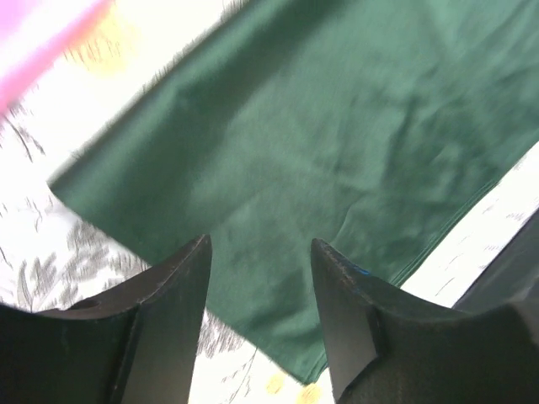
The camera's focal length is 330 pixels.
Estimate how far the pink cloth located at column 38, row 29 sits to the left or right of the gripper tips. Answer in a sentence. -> Relative to the jaws, the side-to-side position of the pink cloth located at column 38, row 29 is 9.7 cm to the left.
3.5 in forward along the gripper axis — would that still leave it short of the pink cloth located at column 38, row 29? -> no
